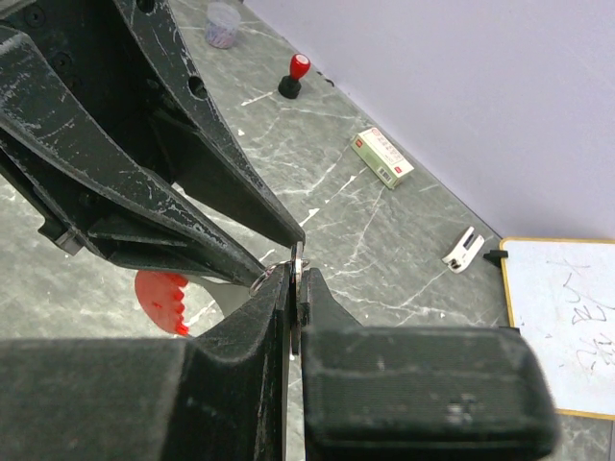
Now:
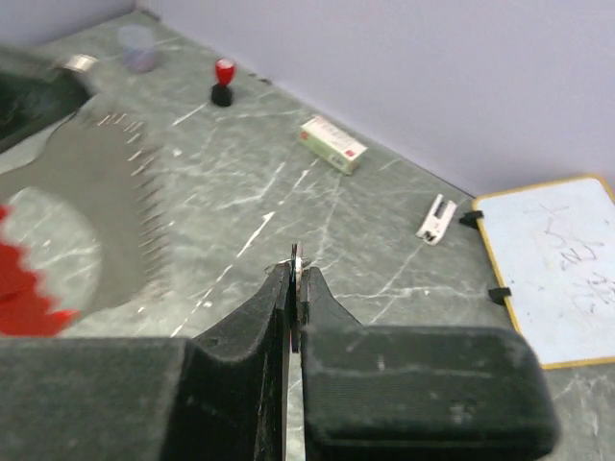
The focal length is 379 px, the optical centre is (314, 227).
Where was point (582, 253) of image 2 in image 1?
[594, 312]
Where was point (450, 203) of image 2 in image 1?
[479, 237]
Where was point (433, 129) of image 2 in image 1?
[479, 164]
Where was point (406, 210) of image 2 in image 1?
[437, 235]
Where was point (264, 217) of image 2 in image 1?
[310, 212]
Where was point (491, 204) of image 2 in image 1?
[517, 247]
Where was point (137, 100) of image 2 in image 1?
[213, 74]
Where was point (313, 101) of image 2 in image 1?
[370, 111]
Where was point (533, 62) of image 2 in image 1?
[591, 126]
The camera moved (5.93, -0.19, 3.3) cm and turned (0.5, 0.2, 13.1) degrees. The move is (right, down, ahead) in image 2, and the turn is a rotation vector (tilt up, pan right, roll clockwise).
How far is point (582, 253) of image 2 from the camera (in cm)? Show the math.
In image 1: (594, 312)
Lens distortion: small
With the camera's turn undone = (594, 312) rotated by (-0.5, -0.2, -13.1) degrees = (605, 250)
Disparity in x = 605 - 582 = 23 px
Pixels from centre = 605 - 314 = 291 px
Depth = (focal length * move right - pixels from centre * move ahead) / disparity = (379 * 5.93 - 291 * 3.3) / 23 = (2247.47 - 960.3) / 23 = 1287.17 / 23 = 56.0 cm
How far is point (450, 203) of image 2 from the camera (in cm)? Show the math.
In image 1: (479, 237)
Lens distortion: small
With the camera's turn undone = (479, 237) rotated by (-0.5, -0.2, -13.1) degrees = (476, 203)
Disparity in x = 476 - 450 = 26 px
Pixels from centre = 476 - 314 = 162 px
Depth = (focal length * move right - pixels from centre * move ahead) / disparity = (379 * 5.93 - 162 * 3.3) / 26 = (2247.47 - 534.6) / 26 = 1712.87 / 26 = 65.9 cm
